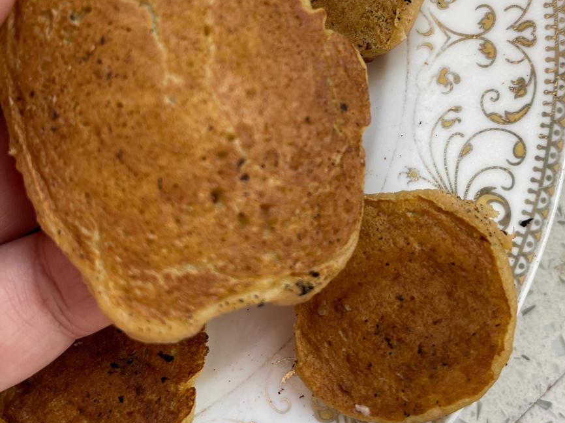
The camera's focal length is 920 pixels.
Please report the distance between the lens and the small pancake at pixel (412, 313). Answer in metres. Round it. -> ~0.21 m
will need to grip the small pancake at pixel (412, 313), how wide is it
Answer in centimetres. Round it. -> ~6 cm
